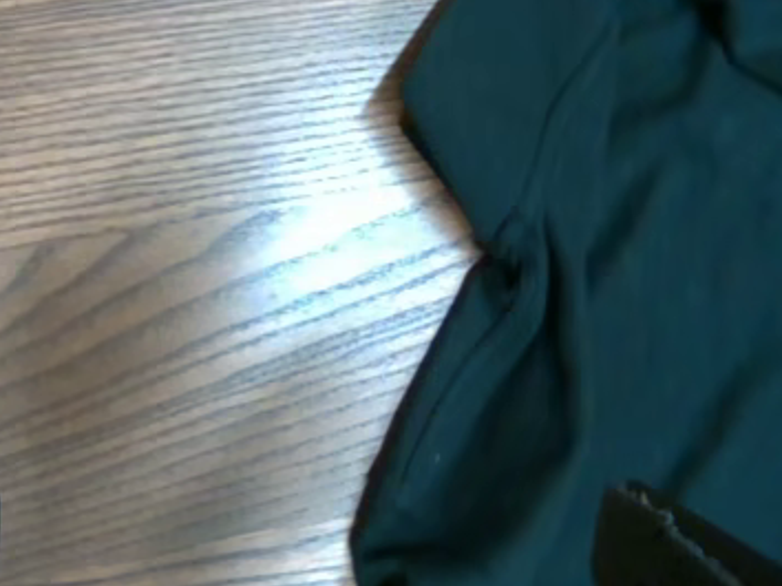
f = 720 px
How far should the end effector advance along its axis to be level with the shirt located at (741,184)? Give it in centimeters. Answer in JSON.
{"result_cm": 20.2}
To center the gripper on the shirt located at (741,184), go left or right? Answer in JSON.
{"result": "right"}
